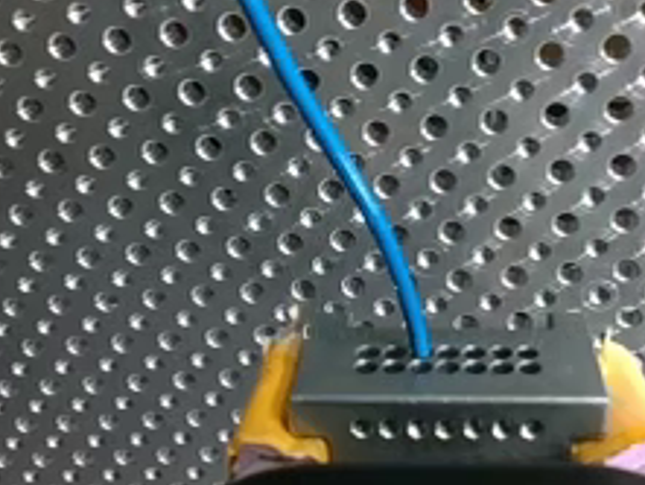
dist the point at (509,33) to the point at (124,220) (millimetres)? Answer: Around 158 millimetres
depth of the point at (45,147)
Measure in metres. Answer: Around 0.329 metres
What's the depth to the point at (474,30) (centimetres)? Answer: Around 27.0 centimetres
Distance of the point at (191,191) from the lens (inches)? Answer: Around 12.8 inches
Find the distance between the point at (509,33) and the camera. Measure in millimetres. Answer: Around 269 millimetres
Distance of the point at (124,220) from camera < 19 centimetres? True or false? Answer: False
